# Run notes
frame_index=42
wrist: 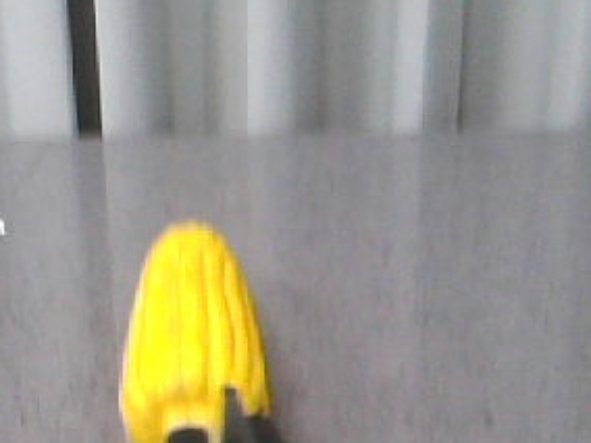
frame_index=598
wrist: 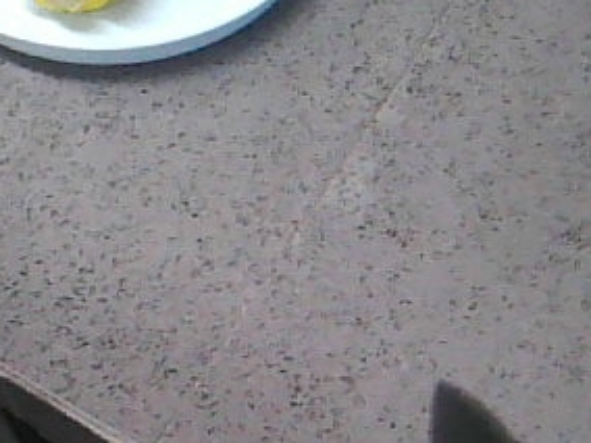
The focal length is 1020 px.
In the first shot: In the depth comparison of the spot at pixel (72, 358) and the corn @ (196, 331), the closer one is the corn @ (196, 331).
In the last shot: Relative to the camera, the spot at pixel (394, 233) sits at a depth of 14.4 in.
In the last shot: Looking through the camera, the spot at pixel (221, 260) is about 13.9 in away.
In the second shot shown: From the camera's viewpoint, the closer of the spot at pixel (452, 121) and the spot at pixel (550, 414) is the spot at pixel (550, 414).
